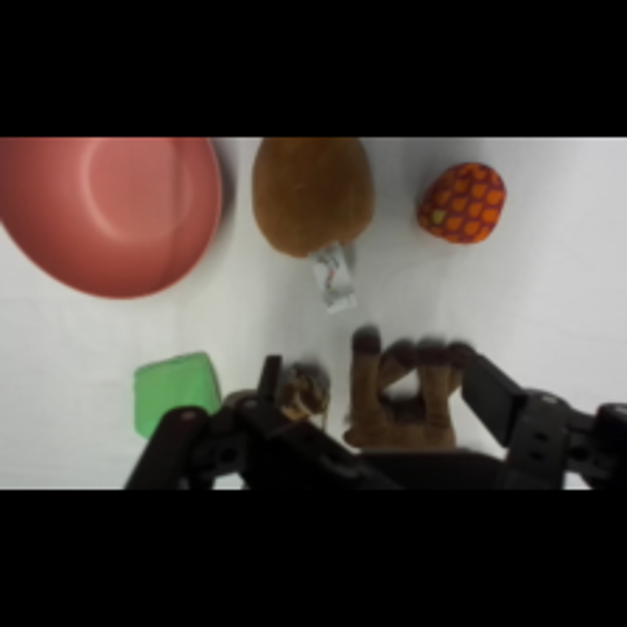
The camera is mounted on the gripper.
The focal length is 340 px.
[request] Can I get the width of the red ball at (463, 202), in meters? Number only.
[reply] 0.057
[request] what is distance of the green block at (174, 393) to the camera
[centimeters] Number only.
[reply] 34.6
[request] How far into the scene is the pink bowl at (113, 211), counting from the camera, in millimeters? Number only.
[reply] 312
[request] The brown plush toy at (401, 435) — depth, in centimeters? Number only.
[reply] 34.2
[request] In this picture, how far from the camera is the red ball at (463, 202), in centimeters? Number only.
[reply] 26.5
